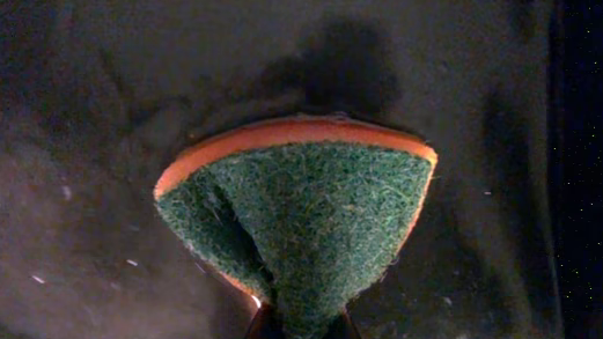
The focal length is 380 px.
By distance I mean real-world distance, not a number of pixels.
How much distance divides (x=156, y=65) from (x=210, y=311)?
0.209 feet

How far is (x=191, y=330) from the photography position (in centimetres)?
10.1

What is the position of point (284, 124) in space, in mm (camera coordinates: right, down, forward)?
(-4, -10, 85)

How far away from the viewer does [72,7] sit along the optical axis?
84 mm

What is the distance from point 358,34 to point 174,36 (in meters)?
0.04

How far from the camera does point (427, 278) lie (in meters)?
0.09

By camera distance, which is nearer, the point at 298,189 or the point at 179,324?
the point at 298,189

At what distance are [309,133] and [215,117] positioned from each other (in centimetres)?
2.3

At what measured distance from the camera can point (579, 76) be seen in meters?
0.08

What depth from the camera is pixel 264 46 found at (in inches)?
3.31

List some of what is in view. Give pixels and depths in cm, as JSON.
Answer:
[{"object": "glossy black tray", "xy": [75, 102], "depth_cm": 9.0}, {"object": "sponge", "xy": [306, 211], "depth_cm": 8.0}]

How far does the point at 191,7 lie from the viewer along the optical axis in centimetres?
8.3

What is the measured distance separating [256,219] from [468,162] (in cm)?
5.2

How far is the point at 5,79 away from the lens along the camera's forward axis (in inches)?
3.47

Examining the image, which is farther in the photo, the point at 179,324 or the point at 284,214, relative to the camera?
the point at 179,324

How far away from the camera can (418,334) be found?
0.317 feet

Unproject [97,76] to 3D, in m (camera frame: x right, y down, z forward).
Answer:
(-0.048, -0.022, 0.088)
